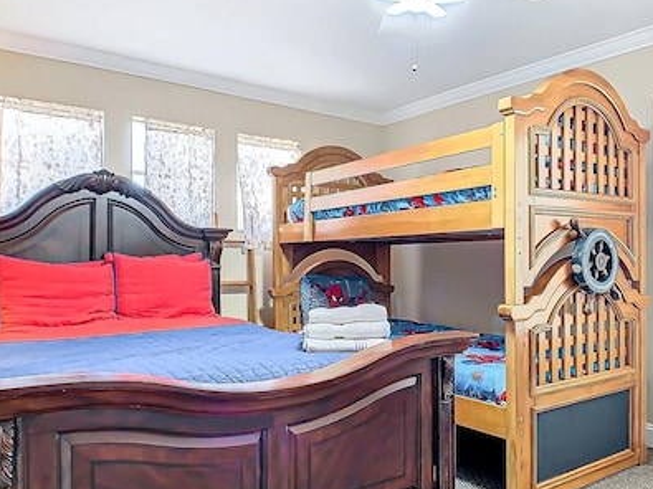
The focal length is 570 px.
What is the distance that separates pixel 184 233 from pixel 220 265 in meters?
0.39

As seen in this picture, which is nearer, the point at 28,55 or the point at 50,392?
the point at 50,392

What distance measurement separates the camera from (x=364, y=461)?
78.1 inches

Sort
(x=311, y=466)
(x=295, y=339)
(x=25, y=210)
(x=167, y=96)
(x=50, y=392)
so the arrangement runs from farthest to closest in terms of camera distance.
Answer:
(x=167, y=96)
(x=25, y=210)
(x=295, y=339)
(x=311, y=466)
(x=50, y=392)

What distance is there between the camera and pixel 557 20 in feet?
11.1

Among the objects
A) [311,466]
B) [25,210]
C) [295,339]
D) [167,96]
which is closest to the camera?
[311,466]

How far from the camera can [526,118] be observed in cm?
260

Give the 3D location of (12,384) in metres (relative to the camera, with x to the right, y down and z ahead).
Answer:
(-0.74, 0.33, 1.30)

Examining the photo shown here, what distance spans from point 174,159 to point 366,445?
110 inches

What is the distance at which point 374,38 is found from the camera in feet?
11.9

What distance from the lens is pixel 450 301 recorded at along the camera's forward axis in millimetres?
4715

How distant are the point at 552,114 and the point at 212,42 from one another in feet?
6.91

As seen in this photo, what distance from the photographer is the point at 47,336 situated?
8.81ft

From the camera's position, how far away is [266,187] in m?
4.57

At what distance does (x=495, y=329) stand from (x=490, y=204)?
191 cm

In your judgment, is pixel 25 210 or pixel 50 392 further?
pixel 25 210

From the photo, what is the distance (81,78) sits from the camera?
3752 mm

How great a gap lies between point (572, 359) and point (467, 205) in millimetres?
927

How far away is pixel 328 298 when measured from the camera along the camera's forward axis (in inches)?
169

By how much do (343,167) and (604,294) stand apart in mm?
1738

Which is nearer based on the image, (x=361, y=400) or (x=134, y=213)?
(x=361, y=400)

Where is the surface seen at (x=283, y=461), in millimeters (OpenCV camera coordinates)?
(-138, 695, 1775)

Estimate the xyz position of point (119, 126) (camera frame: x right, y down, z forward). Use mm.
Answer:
(-1416, -804, 3877)
